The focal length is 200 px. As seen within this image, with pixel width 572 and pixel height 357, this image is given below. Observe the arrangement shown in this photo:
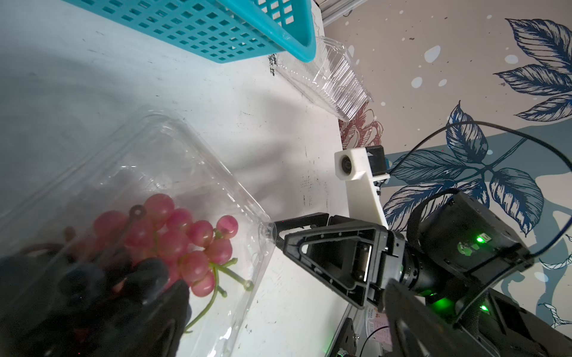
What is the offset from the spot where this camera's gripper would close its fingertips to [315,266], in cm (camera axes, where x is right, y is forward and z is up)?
(2.5, 6.8, -2.0)

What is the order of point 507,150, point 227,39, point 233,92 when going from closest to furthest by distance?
point 227,39, point 233,92, point 507,150

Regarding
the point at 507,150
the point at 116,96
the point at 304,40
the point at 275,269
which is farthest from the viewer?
the point at 507,150

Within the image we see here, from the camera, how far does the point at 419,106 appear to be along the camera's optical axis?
493mm

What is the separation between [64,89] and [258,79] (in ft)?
0.684

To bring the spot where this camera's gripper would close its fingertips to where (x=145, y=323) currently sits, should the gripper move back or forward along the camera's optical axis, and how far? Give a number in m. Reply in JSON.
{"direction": "back", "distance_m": 0.027}

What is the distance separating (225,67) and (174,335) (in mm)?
246

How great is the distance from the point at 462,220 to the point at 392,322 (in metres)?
0.154

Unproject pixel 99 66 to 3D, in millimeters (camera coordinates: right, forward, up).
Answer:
(-133, 143, 72)

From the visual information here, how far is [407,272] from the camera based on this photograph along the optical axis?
0.634 ft

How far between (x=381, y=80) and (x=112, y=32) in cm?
56.7

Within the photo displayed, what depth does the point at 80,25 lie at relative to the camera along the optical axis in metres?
0.137

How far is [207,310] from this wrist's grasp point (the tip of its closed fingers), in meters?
0.133

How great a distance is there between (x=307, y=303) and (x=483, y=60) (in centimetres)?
57.3

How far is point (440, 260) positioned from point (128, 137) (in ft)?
0.970

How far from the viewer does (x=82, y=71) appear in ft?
0.444

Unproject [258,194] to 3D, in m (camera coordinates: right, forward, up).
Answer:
(-0.034, 0.264, -0.025)

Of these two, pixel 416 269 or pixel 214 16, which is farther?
pixel 416 269

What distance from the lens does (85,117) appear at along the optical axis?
13.4 centimetres

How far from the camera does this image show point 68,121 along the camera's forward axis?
12.7 centimetres

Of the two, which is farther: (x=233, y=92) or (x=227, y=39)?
(x=233, y=92)

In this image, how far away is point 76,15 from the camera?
0.136 m

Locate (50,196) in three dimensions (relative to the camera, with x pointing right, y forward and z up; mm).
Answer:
(-138, 118, -12)

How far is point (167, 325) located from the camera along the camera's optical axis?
7.9 cm

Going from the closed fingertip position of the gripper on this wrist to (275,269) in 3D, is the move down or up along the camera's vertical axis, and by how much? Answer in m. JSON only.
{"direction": "down", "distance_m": 0.071}

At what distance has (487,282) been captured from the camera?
0.597ft

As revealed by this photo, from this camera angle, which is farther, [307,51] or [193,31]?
[307,51]
